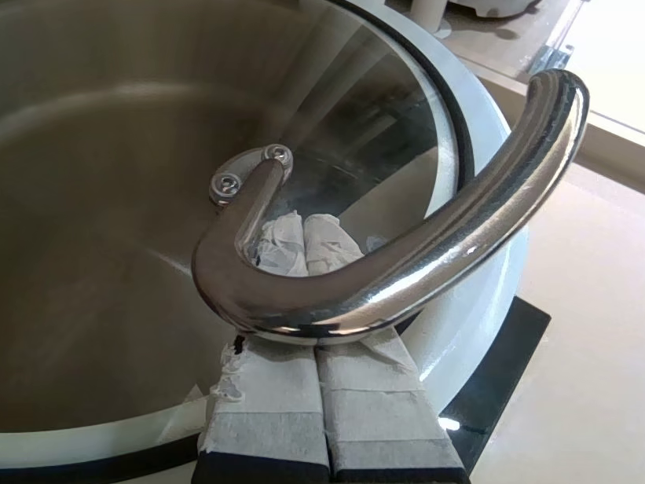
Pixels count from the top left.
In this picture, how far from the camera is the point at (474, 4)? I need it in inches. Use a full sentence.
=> The point at (474, 4) is at a depth of 22.6 in.
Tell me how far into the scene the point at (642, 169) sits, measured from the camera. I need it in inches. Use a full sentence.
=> The point at (642, 169) is at a depth of 17.0 in.
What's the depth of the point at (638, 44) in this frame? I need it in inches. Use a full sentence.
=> Measured from the camera, the point at (638, 44) is 23.1 in away.
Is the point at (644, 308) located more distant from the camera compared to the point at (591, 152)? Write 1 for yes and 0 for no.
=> 0
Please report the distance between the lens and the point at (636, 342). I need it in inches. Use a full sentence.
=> From the viewpoint of this photo, the point at (636, 342) is 13.3 in away.
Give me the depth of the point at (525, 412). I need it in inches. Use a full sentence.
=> From where the picture was taken, the point at (525, 412) is about 11.8 in away.
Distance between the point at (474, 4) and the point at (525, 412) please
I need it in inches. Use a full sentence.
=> The distance of the point at (474, 4) from the point at (525, 412) is about 17.7 in.
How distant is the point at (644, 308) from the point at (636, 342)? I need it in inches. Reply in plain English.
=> Straight-line distance, the point at (636, 342) to the point at (644, 308): 1.2 in.
